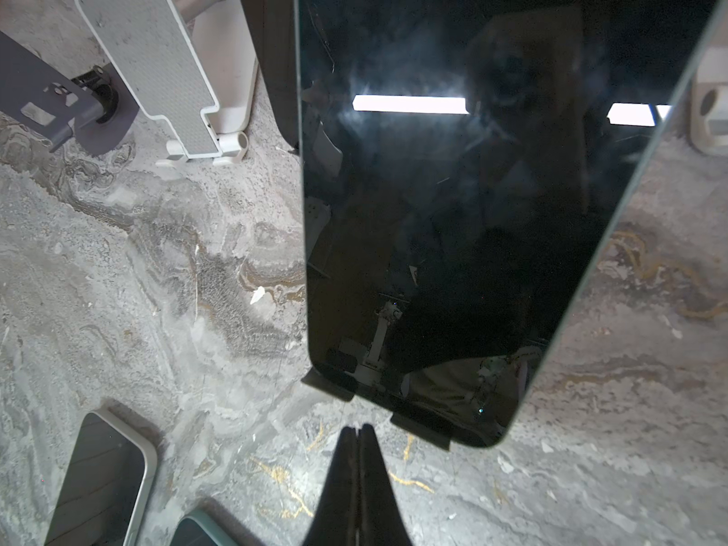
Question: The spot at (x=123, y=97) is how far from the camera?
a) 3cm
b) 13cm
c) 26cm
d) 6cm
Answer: c

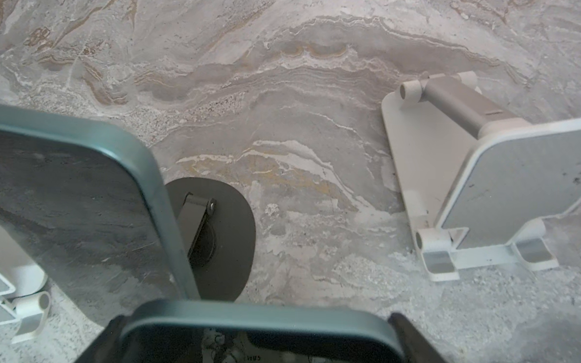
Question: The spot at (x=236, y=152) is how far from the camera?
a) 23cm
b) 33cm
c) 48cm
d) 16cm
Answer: a

